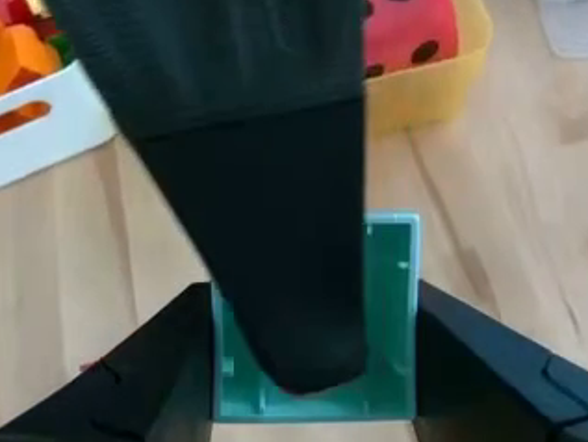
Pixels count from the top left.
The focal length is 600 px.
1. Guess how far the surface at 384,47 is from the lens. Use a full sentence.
The depth of the surface at 384,47 is 12.7 in.
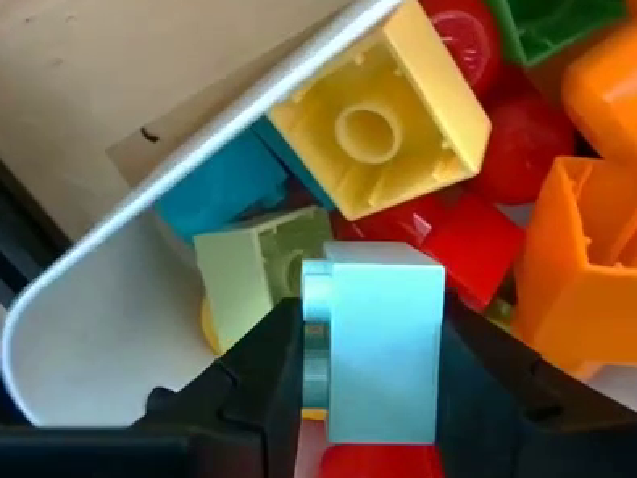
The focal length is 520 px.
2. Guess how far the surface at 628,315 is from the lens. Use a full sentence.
The depth of the surface at 628,315 is 4.2 in.
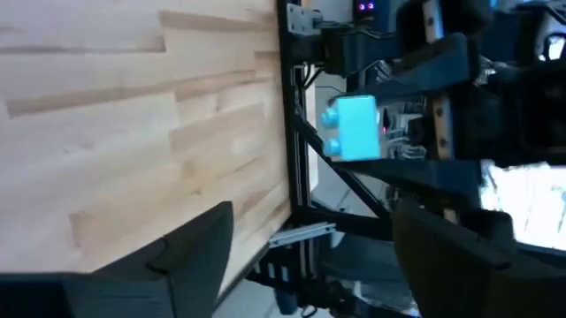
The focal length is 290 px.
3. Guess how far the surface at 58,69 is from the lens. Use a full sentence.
The depth of the surface at 58,69 is 9.0 in.
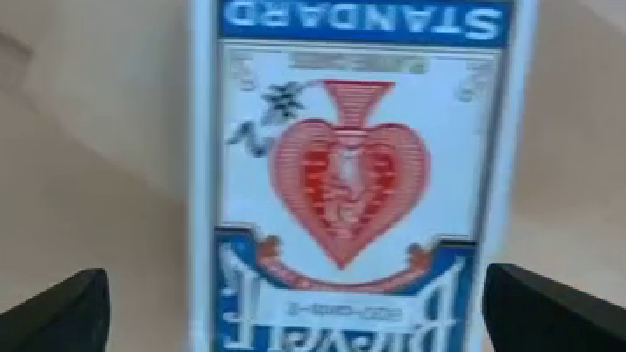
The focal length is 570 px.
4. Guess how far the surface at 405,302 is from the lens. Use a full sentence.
The depth of the surface at 405,302 is 5.0 in.
